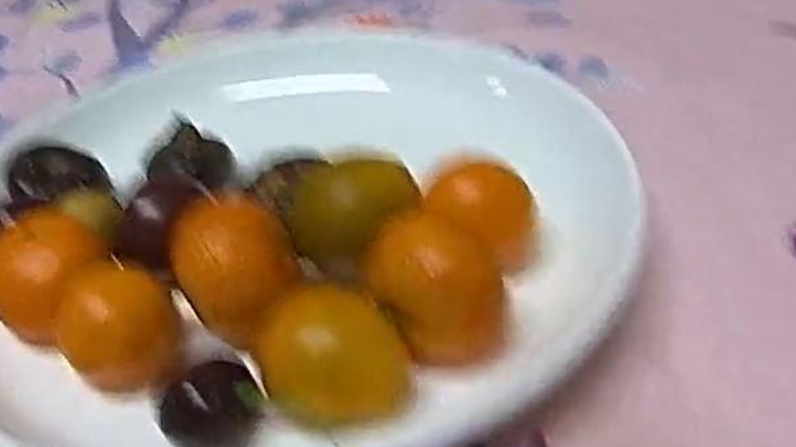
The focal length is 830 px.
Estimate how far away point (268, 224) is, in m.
0.24
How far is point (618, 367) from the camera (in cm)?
23.2
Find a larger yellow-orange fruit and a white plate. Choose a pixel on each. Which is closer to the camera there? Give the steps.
Larger yellow-orange fruit: pixel (442, 284), depth ≈ 21.7 cm
White plate: pixel (426, 102), depth ≈ 34.3 cm
Comparison: 21.7 < 34.3
Answer: larger yellow-orange fruit
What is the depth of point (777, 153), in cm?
29.4
